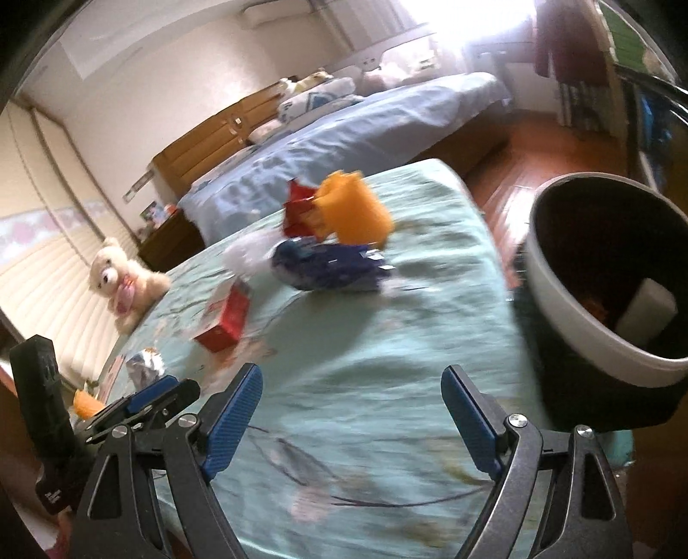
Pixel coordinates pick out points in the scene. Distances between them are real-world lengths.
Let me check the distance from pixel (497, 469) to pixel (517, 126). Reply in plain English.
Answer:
distance from pixel (497, 469) to pixel (517, 126) is roughly 245.1cm
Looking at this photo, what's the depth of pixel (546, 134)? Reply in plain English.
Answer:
The camera sees pixel (546, 134) at a depth of 126.9cm.
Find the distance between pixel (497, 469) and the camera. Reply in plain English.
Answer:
The distance between the lens and pixel (497, 469) is 5.6cm.
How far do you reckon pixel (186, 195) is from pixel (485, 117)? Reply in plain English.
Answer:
The vector from pixel (186, 195) to pixel (485, 117) has a length of 229.4cm.
